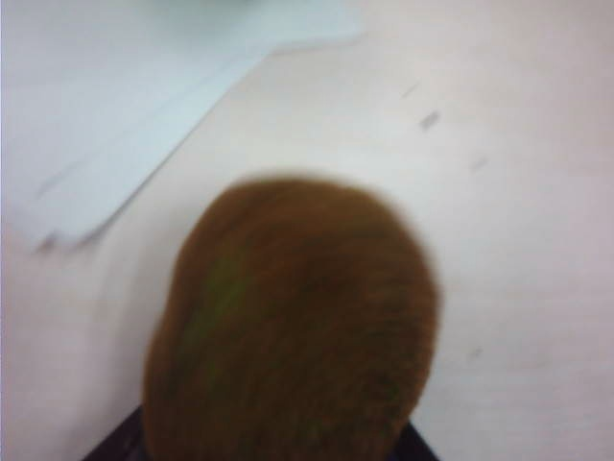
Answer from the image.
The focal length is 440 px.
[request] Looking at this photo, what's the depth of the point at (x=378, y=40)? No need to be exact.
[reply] 18 cm
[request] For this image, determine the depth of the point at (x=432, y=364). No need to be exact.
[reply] 13 cm
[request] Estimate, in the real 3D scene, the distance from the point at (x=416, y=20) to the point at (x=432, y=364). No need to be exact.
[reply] 15 cm
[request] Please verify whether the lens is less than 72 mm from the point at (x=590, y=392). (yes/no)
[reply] No
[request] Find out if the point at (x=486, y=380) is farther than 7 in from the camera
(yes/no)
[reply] No
